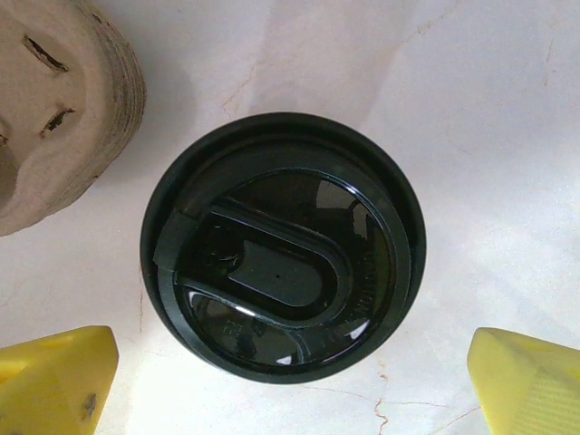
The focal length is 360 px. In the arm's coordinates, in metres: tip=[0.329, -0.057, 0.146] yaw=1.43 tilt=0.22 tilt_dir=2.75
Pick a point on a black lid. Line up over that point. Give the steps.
Black lid: at (283, 246)
Where the gripper would land: (291, 328)
Error right in the picture ~ -0.002 m
Error up in the picture ~ 0.024 m
Picture right, in the arm's axes = (cos(yaw), sin(yaw)) = (cos(1.43), sin(1.43)) = (0.140, 0.990)
Picture up, in the arm's axes = (-sin(yaw), cos(yaw)) = (-0.990, 0.140)
Move = error right * picture right + error up * picture up = -0.002 * (0.140, 0.990) + 0.024 * (-0.990, 0.140) = (-0.024, 0.001) m
Target = tip + move = (0.329, -0.057) + (-0.024, 0.001) = (0.305, -0.056) m
Length of the move = sqrt((-0.024)**2 + 0.001**2) = 0.024 m
Already lined up (within 0.02 m)? 0.024 >= 0.02, so no
